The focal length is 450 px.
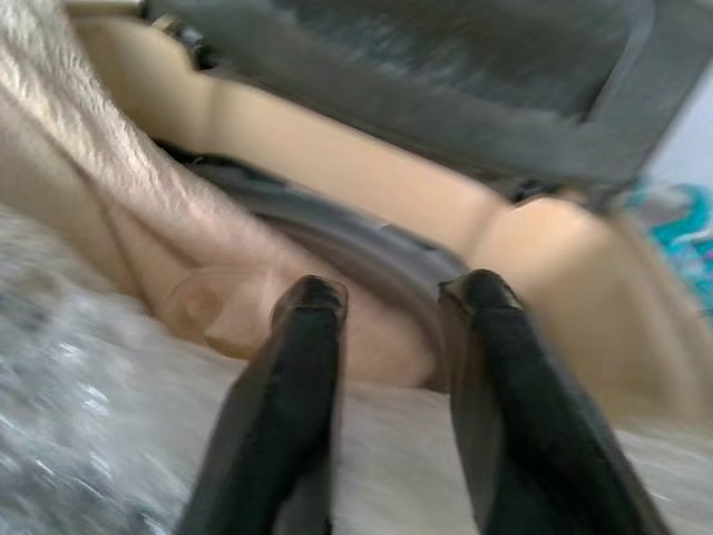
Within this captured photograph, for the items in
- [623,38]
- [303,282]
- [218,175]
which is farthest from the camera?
[218,175]

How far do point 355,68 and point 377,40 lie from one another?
0.083 ft

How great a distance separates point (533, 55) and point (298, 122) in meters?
0.186

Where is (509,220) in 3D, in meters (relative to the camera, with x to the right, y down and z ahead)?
(0.126, -0.036, 0.371)

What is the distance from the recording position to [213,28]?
355 millimetres

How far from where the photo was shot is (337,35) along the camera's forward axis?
344 mm

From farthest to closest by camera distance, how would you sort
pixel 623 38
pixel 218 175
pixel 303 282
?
pixel 218 175, pixel 623 38, pixel 303 282

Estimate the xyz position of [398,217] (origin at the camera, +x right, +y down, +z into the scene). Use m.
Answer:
(0.037, -0.041, 0.406)

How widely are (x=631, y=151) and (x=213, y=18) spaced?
1.095 feet

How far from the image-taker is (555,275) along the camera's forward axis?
35.8 cm

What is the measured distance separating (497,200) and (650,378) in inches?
6.89

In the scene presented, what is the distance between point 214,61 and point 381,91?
0.453 ft

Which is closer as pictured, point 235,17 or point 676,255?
point 235,17

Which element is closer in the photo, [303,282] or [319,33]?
[303,282]

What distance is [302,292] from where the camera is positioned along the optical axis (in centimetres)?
8.4

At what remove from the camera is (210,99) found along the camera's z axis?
372mm

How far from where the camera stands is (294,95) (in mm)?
368

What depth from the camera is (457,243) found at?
1.321ft

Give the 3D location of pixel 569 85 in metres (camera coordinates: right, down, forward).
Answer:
(0.154, -0.129, 0.325)

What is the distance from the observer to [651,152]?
1.083 ft

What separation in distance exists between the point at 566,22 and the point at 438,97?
0.321 ft

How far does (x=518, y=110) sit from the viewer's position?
13.36 inches
